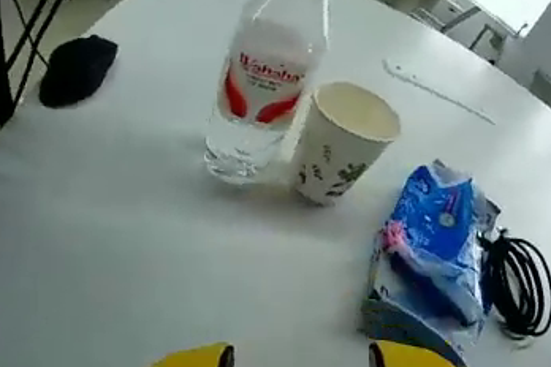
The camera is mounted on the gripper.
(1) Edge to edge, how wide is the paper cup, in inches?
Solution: about 2.2 inches
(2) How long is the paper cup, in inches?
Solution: about 3.8 inches
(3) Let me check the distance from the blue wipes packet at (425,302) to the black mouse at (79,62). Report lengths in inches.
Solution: about 13.8 inches
